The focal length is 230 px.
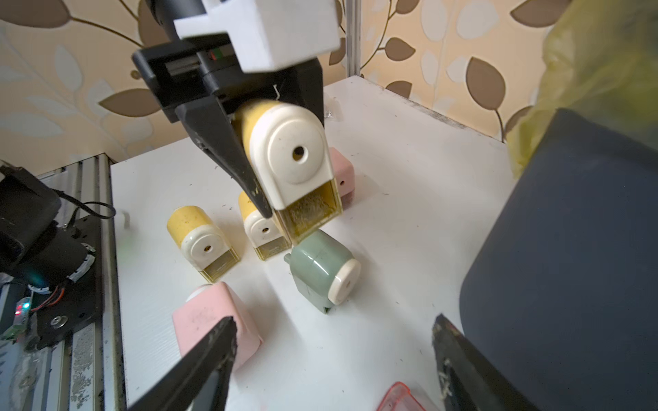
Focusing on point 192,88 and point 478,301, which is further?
point 478,301

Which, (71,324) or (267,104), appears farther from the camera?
(71,324)

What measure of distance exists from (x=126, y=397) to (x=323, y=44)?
1.205 feet

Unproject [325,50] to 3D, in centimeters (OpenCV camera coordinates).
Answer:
(-0.4, -5.6, 9.2)

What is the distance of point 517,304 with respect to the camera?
0.561 ft

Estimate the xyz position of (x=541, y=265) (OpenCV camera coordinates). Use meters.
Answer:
(0.131, 0.038, 0.146)

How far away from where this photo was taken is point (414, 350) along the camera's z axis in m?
0.26

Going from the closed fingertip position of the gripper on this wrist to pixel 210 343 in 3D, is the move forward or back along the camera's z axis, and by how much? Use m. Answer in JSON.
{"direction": "back", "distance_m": 0.019}

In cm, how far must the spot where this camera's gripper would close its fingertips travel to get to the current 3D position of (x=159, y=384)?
5.9

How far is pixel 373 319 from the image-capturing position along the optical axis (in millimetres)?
280

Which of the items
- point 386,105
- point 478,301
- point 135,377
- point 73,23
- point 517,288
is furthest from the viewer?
point 386,105

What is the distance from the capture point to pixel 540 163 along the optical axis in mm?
144

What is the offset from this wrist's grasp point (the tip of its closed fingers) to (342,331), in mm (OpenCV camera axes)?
(9, 93, 179)

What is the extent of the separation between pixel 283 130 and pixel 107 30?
58.1 centimetres

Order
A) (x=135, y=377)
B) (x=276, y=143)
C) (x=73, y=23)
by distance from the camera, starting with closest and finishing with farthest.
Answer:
(x=276, y=143)
(x=135, y=377)
(x=73, y=23)

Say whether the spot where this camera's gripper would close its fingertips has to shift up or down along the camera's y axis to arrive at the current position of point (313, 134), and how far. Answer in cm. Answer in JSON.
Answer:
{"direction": "up", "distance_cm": 8.7}

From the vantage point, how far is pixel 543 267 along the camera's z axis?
14.5 cm

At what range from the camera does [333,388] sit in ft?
0.79

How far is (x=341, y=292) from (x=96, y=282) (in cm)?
34.6

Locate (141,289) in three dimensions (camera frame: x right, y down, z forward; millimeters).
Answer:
(-270, 114, 321)

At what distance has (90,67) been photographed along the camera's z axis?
1.478ft

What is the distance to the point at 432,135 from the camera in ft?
1.74

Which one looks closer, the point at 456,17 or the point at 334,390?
the point at 334,390

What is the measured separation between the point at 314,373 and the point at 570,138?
28.2cm

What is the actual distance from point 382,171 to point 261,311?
12.23 inches

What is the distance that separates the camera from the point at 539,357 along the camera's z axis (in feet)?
0.54

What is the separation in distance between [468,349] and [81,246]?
481 millimetres
